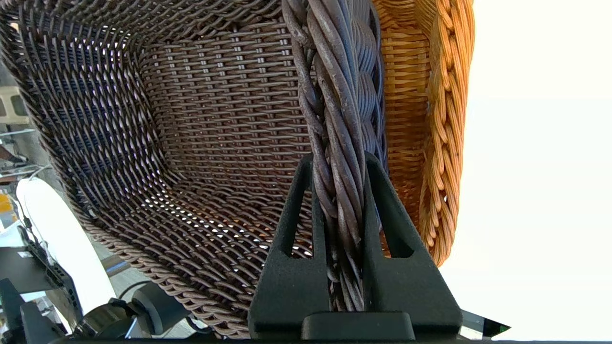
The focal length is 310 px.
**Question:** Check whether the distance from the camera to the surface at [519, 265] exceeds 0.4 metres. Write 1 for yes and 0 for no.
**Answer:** 0

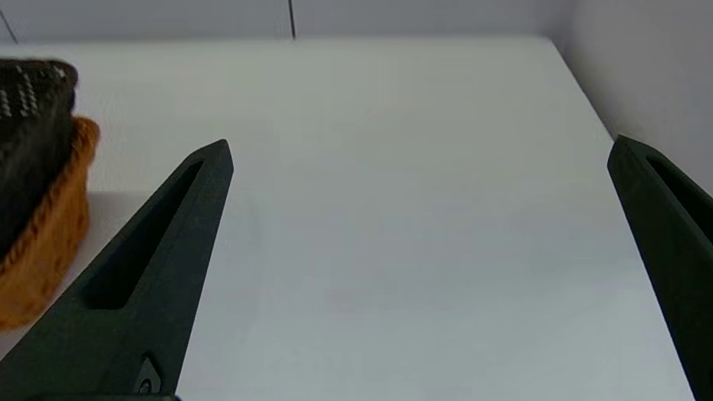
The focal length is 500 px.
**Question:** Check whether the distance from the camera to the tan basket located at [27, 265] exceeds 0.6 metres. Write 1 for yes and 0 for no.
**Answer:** 0

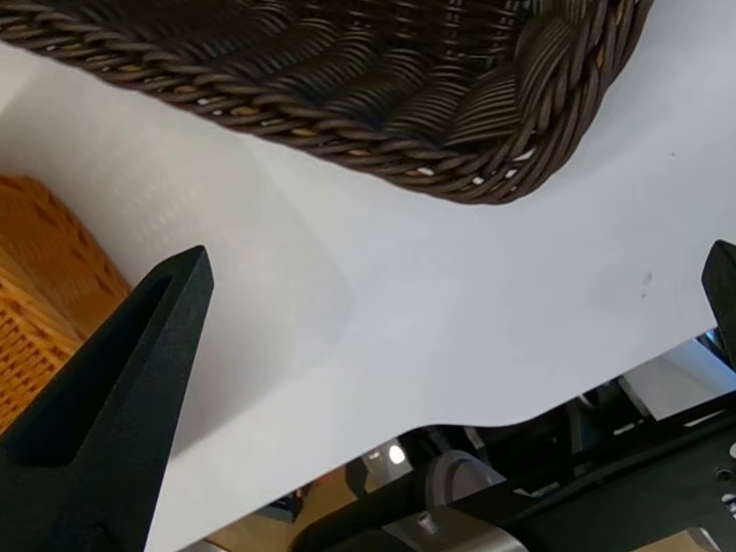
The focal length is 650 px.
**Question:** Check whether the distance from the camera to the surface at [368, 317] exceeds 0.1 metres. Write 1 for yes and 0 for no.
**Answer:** 1

